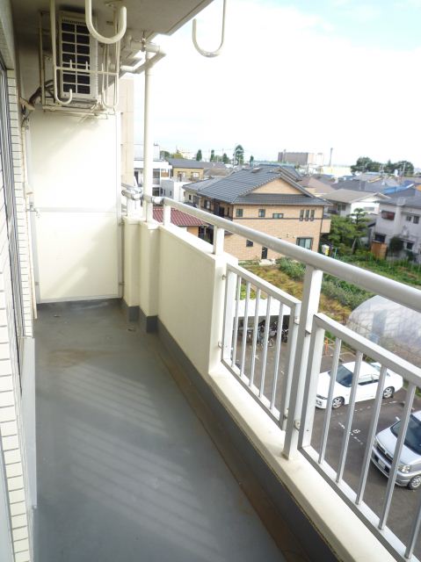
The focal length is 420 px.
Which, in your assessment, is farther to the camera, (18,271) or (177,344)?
(177,344)

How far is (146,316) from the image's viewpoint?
3.62 meters

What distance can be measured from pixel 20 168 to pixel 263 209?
188 centimetres

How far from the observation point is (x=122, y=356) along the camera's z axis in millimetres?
3186

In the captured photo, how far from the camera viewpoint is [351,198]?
158 centimetres

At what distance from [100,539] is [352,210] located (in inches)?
63.2

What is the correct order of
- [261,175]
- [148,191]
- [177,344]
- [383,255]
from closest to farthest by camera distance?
[383,255], [261,175], [177,344], [148,191]

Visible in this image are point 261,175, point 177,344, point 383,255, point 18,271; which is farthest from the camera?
point 177,344

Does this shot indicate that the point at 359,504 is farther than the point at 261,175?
No

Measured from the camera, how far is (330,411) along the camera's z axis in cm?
146

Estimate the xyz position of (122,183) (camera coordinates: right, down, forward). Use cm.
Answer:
(-102, -112, 481)

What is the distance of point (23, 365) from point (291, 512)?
1.58 m

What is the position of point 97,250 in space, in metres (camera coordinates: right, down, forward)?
(-1.13, -0.31, 4.20)

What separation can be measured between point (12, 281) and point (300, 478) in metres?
1.47

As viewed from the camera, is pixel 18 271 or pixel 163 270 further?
pixel 163 270

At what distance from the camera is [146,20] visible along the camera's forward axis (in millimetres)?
2922

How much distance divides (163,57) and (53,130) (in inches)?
47.3

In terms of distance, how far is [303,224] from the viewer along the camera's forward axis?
163 centimetres

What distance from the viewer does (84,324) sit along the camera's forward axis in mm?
3797

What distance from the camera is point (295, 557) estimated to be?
1.58 metres

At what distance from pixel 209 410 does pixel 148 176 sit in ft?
7.56

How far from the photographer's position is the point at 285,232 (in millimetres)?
1763

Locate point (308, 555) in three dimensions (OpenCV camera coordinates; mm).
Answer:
(365, 1029, 1561)
